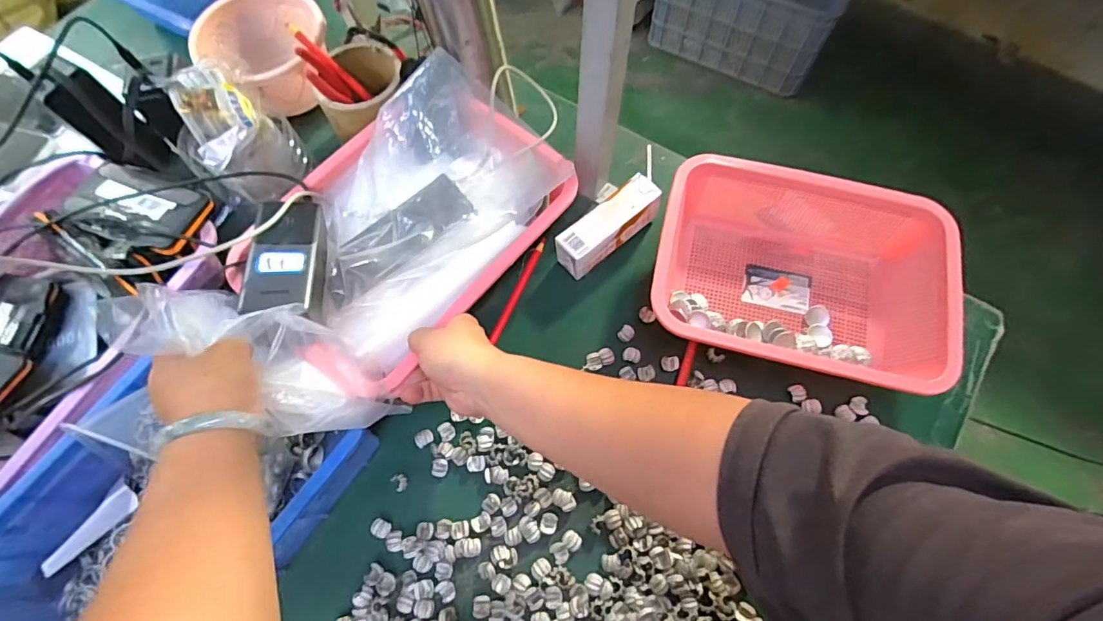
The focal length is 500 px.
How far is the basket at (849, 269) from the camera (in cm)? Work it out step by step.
Endpoints: (659, 238), (963, 305)
Real size: about 30.2 cm
Size in pixels = sqrt((963 - 659)^2 + (305 - 238)^2) = 311 px
Distance from the camera = focal length * real size / size in pixels = 500 * 30.2 / 311 = 48.6 cm
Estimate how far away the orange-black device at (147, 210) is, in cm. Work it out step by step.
Endpoints: (78, 188), (197, 231)
Real size: about 12.1 cm
Size in pixels = sqrt((197 - 78)^2 + (231 - 188)^2) = 127 px
Distance from the camera = focal length * real size / size in pixels = 500 * 12.1 / 127 = 47.6 cm
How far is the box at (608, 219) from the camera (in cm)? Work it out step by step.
Endpoints: (560, 264), (657, 186)
Real size: about 13.1 cm
Size in pixels = sqrt((657 - 560)^2 + (264 - 186)^2) = 124 px
Distance from the camera = focal length * real size / size in pixels = 500 * 13.1 / 124 = 52.8 cm
